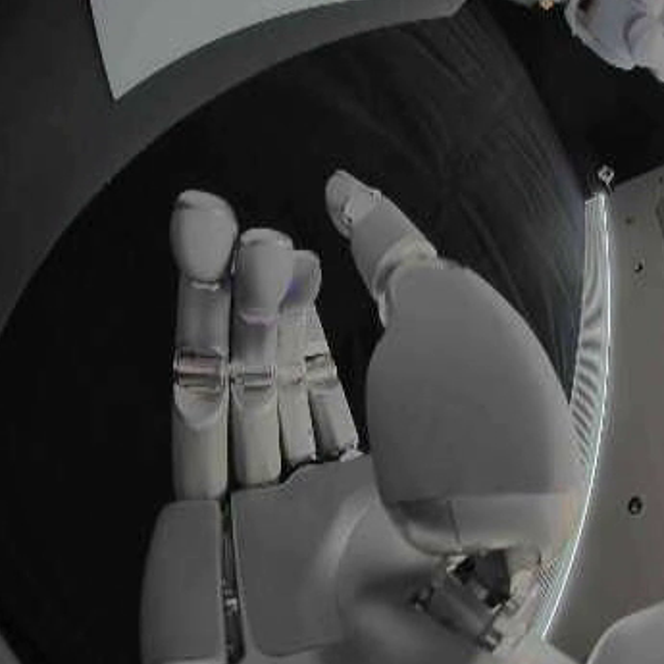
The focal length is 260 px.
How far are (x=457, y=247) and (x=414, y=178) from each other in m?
0.267

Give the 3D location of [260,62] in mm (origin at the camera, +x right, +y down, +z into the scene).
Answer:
(-89, -240, 225)

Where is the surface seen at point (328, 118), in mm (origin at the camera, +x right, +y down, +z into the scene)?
(-24, -534, 704)

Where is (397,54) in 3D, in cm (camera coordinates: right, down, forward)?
(26.4, -98.2, 85.8)

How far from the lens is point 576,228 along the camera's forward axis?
5.052 ft

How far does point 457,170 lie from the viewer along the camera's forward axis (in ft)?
3.031

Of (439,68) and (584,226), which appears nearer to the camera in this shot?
(439,68)

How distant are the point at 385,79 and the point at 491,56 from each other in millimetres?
1374

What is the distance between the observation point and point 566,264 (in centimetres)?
134.4

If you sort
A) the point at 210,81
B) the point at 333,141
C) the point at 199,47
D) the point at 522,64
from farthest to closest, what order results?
the point at 522,64 → the point at 333,141 → the point at 210,81 → the point at 199,47

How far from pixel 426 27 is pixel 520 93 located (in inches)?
43.92

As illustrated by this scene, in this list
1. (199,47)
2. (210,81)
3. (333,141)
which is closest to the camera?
(199,47)

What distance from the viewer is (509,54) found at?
55.95 inches

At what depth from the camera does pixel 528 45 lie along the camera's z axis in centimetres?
137.0

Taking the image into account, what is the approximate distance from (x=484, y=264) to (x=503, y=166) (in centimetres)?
59.3

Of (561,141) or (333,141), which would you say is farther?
(561,141)

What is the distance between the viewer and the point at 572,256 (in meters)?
1.419

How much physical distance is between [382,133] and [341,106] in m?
0.161

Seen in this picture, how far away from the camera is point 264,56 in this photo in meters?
0.222

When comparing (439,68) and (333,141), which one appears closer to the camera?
(333,141)

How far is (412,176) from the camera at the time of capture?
825 millimetres

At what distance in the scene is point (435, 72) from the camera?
3.111ft

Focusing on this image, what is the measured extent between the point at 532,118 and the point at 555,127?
2.471 ft
